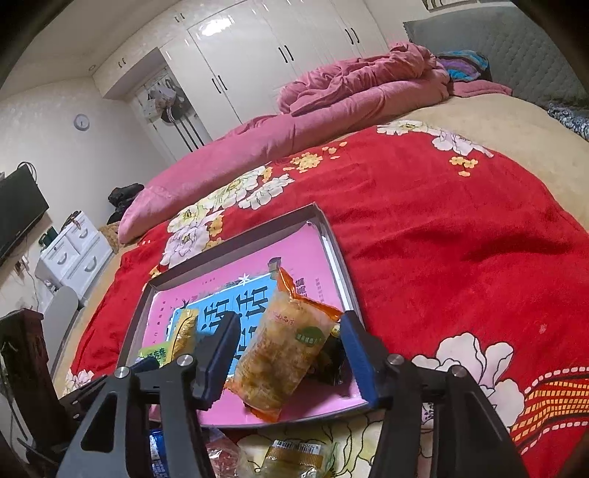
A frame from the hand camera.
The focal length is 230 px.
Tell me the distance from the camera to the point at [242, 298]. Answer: Roughly 24.7 centimetres from the viewpoint.
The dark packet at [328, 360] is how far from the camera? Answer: Approximately 13.8 centimetres.
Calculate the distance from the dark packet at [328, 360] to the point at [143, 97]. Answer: approx 380.3 centimetres
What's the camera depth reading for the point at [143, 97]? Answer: Roughly 211.4 centimetres.
